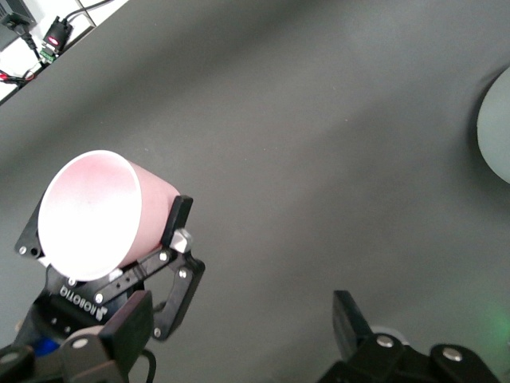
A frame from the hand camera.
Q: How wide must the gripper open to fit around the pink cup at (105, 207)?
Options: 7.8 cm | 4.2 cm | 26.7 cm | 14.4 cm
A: 7.8 cm
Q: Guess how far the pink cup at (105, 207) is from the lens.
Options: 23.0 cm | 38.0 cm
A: 23.0 cm
